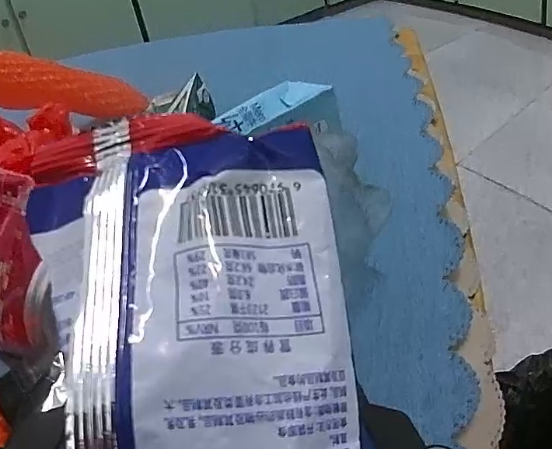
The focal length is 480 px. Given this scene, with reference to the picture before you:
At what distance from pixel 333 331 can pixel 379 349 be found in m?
0.084

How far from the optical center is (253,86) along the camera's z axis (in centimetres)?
35.0

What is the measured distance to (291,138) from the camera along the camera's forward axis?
10.6 cm

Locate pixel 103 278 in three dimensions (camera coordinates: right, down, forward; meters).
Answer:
(-0.033, 0.010, 0.088)

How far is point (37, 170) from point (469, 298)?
0.200 metres

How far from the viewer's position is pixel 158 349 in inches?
3.22

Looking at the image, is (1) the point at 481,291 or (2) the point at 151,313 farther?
(1) the point at 481,291

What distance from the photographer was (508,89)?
4.419 feet

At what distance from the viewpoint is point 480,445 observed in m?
0.134

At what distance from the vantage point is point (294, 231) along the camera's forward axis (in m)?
0.096

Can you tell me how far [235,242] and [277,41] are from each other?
0.376 m

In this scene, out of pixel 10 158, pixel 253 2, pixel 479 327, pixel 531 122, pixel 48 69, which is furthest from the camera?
pixel 253 2

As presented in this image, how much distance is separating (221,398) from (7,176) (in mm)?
168

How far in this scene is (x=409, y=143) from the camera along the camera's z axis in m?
0.257

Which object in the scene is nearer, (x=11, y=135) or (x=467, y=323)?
(x=467, y=323)

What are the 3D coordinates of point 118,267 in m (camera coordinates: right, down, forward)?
(-0.030, 0.008, 0.088)

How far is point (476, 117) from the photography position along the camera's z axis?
1236mm

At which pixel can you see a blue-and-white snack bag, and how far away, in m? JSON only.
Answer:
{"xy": [239, 352], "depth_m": 0.084}
